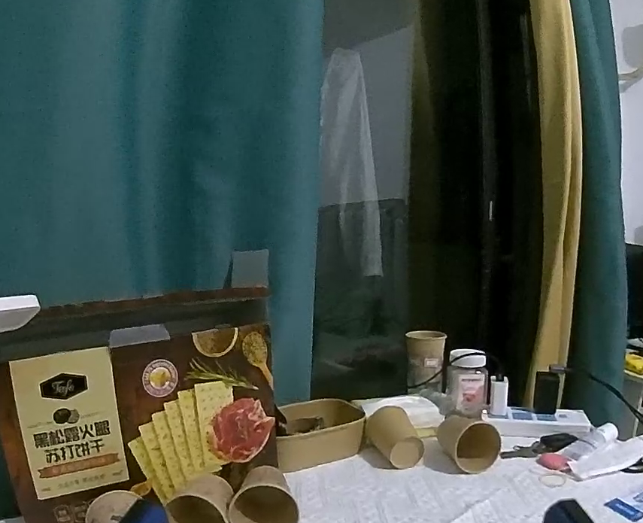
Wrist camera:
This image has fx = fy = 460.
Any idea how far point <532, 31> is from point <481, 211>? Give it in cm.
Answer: Approx. 61.8 centimetres
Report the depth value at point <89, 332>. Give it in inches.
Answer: Approx. 17.4 inches
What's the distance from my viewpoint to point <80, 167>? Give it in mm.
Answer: Approx. 562 millimetres
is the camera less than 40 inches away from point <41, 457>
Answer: Yes
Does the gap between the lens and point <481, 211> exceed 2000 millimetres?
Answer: No
